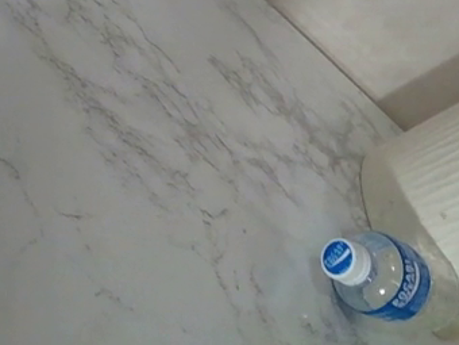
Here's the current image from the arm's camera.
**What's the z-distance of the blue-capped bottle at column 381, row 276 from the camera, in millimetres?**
388

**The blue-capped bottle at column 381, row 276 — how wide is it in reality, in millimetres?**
60

